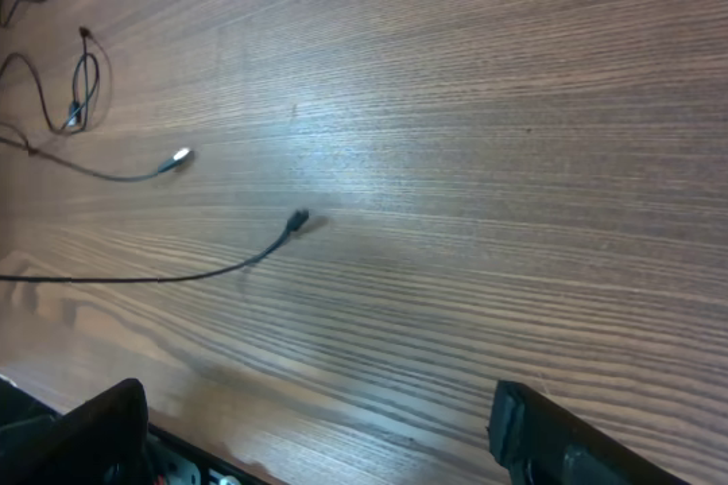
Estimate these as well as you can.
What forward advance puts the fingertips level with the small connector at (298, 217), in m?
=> 0.294 m.
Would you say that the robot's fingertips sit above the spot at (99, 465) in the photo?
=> Yes.
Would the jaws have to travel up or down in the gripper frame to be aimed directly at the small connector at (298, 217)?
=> Down.
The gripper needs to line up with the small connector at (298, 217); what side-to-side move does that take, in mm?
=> Left: 27 mm.
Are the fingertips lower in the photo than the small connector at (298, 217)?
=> Yes.
